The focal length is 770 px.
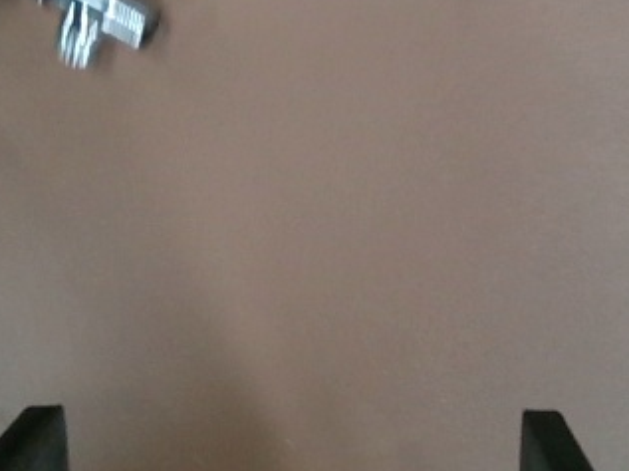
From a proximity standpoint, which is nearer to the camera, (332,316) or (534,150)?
(534,150)

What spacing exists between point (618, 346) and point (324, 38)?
0.18m

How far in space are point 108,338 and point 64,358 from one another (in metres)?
0.03

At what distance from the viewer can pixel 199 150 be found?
0.34m

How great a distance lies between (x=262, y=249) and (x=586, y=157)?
148mm

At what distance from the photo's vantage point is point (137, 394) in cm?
41.9

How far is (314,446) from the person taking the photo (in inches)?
15.58

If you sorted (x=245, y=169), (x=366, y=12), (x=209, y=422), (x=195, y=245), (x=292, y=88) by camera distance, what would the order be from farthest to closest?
(x=209, y=422), (x=195, y=245), (x=245, y=169), (x=292, y=88), (x=366, y=12)

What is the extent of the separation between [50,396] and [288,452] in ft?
0.46

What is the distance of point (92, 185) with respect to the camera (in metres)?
0.37

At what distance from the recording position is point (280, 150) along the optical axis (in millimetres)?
332

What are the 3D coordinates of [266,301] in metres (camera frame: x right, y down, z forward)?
(-0.022, 0.030, 0.367)

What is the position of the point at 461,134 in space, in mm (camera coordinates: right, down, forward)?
(59, -41, 304)

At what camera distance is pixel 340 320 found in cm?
35.9

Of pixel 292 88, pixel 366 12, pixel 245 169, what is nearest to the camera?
pixel 366 12

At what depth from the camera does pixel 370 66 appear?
0.30 metres

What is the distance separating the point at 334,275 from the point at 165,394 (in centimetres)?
12.5

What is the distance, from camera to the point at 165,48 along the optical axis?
1.076 feet

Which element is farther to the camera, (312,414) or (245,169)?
(312,414)

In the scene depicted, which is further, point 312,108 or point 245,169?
point 245,169

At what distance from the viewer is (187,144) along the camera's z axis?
34.5cm

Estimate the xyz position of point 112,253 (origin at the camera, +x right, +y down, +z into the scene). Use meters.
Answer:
(-0.099, 0.008, 0.384)

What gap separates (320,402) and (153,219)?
119mm
